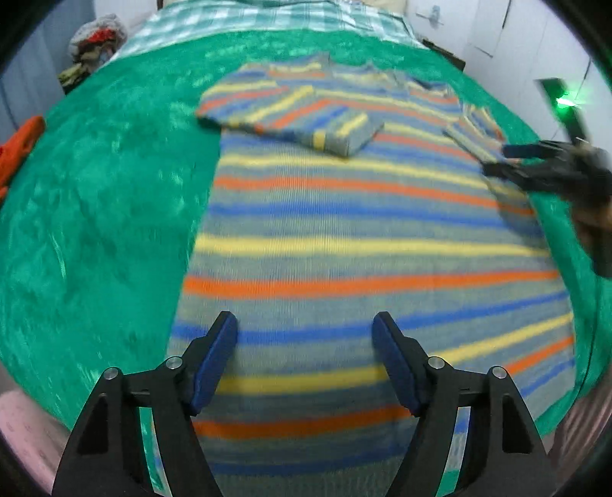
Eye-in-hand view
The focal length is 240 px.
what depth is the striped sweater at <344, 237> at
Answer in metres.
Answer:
Approx. 0.153 metres.
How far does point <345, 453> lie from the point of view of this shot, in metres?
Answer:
Approx. 0.092 metres.
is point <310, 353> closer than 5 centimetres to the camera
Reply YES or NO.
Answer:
NO.
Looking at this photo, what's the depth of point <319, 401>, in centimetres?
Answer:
Approx. 10.5 centimetres.
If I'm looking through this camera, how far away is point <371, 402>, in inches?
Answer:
Approx. 4.2 inches.
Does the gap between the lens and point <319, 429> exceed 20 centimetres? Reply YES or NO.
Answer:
NO.
